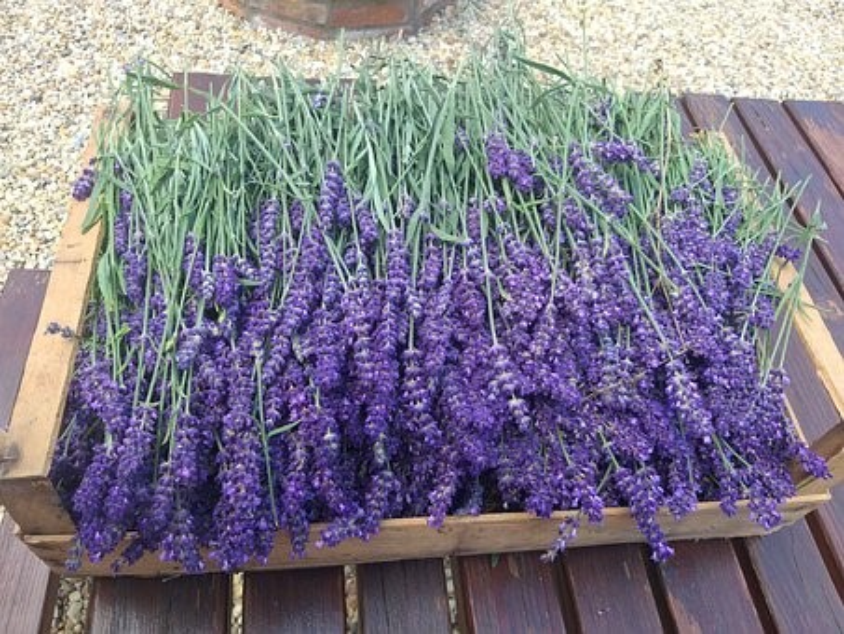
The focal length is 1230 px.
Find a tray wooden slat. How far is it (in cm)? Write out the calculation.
Location: (461, 537)
Opposite edges: (47, 560), (824, 498)
Span in the image = sqrt((824 - 47)**2 + (560 - 498)**2) = 779 px
Real span ~ 53.3 cm
Depth = focal length * real span / span in the image = 1230 * 53.3 / 779 = 84.2 cm
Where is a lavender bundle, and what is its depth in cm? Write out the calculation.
Location: (422, 316)
Opposite edges: (86, 332), (796, 293)
Span in the image = sqrt((796 - 86)**2 + (332 - 293)**2) = 711 px
Real span ~ 48.8 cm
Depth = focal length * real span / span in the image = 1230 * 48.8 / 711 = 84.4 cm
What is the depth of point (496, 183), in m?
0.919
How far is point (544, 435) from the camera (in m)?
0.814
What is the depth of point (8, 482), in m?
0.752
